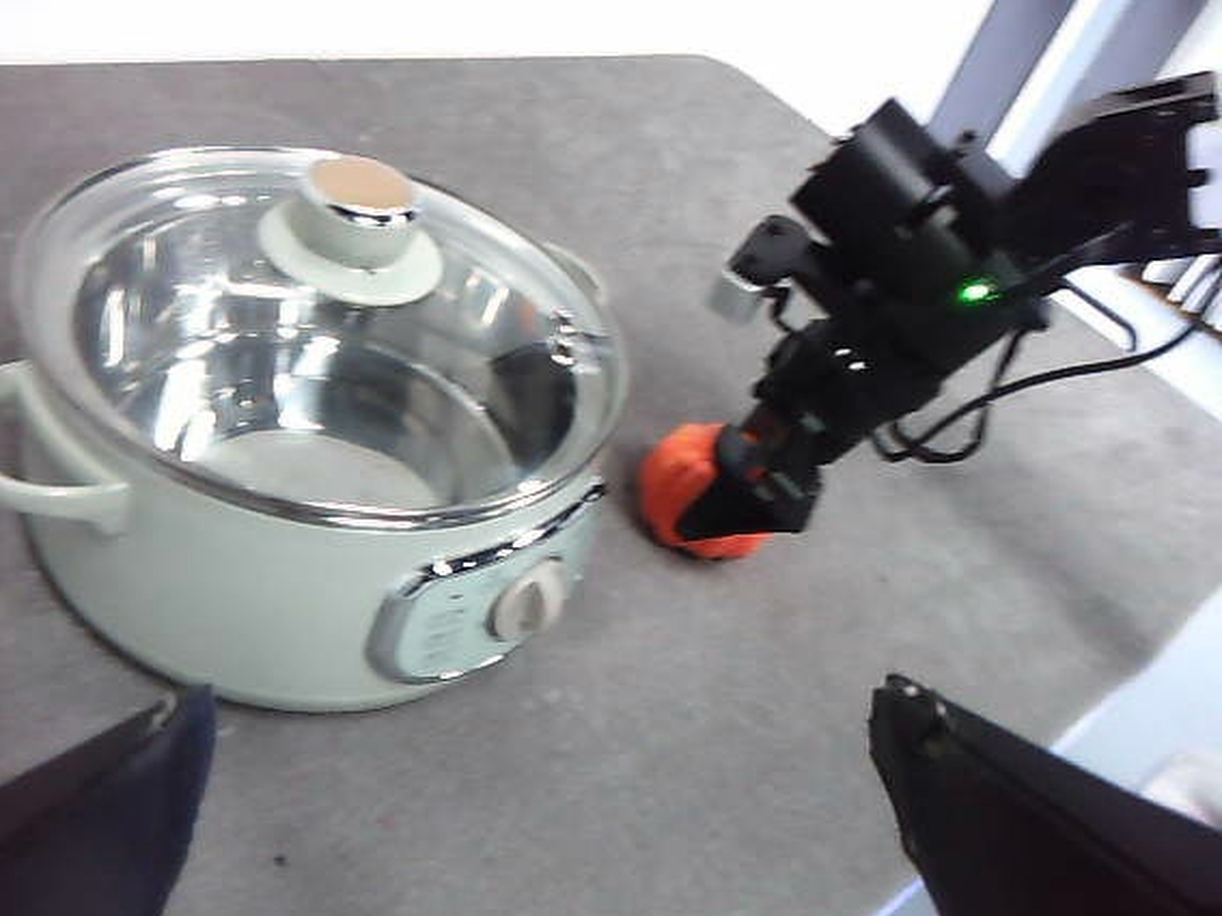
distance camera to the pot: 36.1 centimetres.
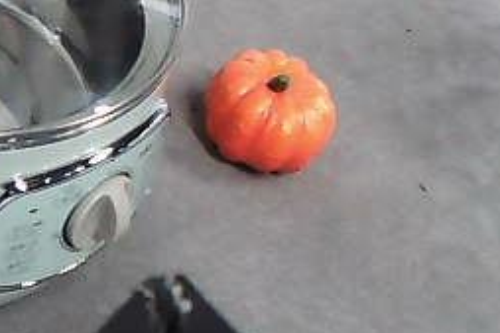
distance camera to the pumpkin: 54.8 centimetres.
